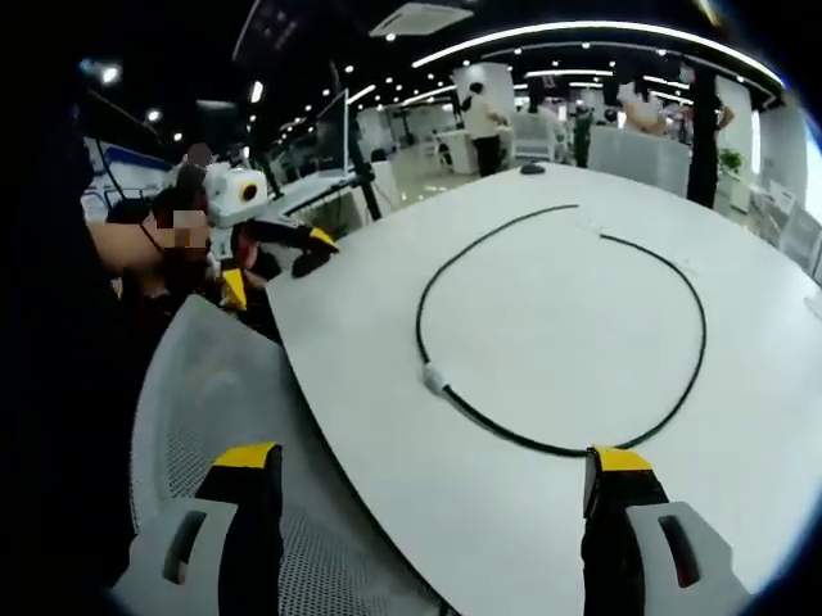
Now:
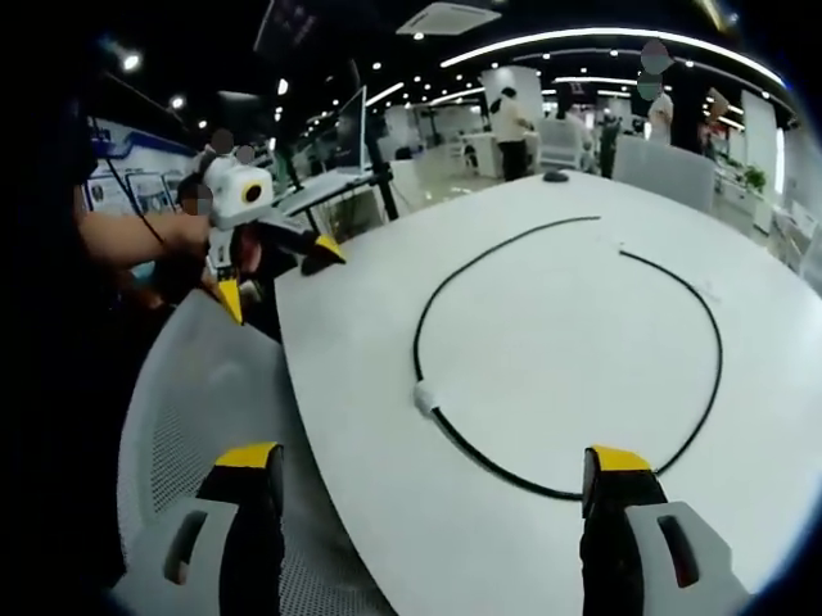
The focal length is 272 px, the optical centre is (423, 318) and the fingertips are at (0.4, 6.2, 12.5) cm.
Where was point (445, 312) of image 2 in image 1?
[441, 299]
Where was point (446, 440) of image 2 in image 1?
[460, 416]
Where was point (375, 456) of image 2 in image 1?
[391, 436]
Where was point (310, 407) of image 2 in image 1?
[319, 398]
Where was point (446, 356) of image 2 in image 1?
[446, 339]
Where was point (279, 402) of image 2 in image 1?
[284, 398]
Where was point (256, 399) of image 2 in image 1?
[261, 396]
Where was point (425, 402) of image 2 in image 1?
[435, 381]
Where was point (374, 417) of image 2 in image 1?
[385, 400]
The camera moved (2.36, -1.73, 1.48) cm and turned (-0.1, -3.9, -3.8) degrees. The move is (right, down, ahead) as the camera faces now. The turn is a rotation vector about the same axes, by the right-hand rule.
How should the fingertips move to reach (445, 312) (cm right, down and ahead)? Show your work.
Match in image 1: (441, 299)
Lens distortion: small
Without the rotation = (441, 299) rotated by (0.1, 3.9, 3.8) degrees = (461, 300)
Shift in x = 461 - 445 = 16 px
Pixels from centre = 461 - 423 = 38 px
Depth = (focal length * move right - pixels from centre * move ahead) / shift = (272 * 2.36 - 38 * 1.48) / 16 = (641.92 - 56.24) / 16 = 585.68 / 16 = 36.6 cm
Right of the camera = (x - centre x) * depth / focal length = (445 - 423) * 36.6 / 272 = 3.0 cm
Down from the camera = (y - centre y) * depth / focal length = (312 - 318) * 36.6 / 272 = -0.8 cm
Offset = (right, down, depth) - fingertips = (3.0, -0.8, 36.6) - (0.4, 6.2, 12.5) = (2.6, -7.0, 24.1) cm
Between the fingers? no
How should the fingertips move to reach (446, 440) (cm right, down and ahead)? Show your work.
Match in image 1: (460, 416)
Lens distortion: small
Without the rotation = (460, 416) rotated by (0.1, 3.9, 3.8) degrees = (472, 419)
Shift in x = 472 - 446 = 26 px
Pixels from centre = 472 - 423 = 49 px
Depth = (focal length * move right - pixels from centre * move ahead) / shift = (272 * 2.36 - 49 * 1.48) / 26 = (641.92 - 72.52) / 26 = 569.4 / 26 = 21.9 cm
Right of the camera: about 2.0 cm
Down from the camera: about 10.6 cm
Offset = (right, down, depth) - fingertips = (2.0, 10.6, 21.9) - (0.4, 6.2, 12.5) = (1.6, 4.4, 9.4) cm
Between the fingers? no
